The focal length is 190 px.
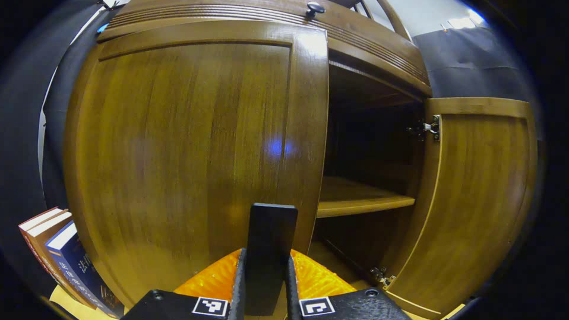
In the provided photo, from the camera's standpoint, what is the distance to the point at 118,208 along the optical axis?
0.418 ft

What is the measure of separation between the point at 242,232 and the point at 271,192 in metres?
0.049

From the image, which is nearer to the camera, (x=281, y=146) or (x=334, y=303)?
(x=334, y=303)

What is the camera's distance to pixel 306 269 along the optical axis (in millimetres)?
104

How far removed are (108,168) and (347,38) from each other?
33.5 centimetres

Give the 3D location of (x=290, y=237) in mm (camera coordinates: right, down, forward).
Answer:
(5, 59, 119)

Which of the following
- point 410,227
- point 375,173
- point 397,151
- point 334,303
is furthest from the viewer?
point 375,173

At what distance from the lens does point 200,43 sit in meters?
0.128

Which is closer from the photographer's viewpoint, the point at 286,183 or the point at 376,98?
the point at 286,183

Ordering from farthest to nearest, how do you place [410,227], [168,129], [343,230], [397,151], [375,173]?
[343,230] > [375,173] > [397,151] > [410,227] > [168,129]

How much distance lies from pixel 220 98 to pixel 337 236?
1.799 ft

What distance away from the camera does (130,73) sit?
117 millimetres

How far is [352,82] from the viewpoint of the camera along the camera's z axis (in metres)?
0.257

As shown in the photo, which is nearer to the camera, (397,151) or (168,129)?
(168,129)

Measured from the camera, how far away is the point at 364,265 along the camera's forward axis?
37.7 cm

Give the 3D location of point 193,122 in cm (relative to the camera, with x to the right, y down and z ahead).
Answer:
(-7.2, -3.5, 13.7)

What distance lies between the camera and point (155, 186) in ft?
0.443

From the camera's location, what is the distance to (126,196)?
0.129 metres

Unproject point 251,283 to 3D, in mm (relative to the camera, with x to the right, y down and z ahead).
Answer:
(-23, 108, 116)

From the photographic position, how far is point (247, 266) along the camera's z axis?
116 millimetres

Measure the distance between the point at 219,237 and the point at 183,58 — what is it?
18.6cm

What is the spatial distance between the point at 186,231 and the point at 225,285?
84 millimetres

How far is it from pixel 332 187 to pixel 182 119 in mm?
336
